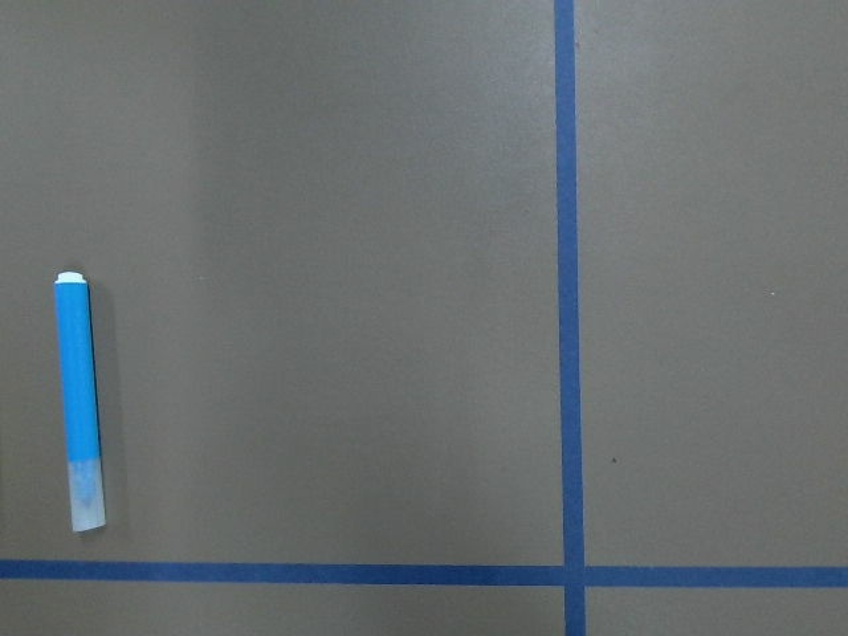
Compute the real length of the blue marker.
(A) 135 millimeters
(B) 265 millimeters
(C) 68 millimeters
(D) 522 millimeters
=> A
From this vantage point, how far off is the blue marker?
(A) 515 millimeters
(B) 827 millimeters
(C) 200 millimeters
(D) 321 millimeters
=> D
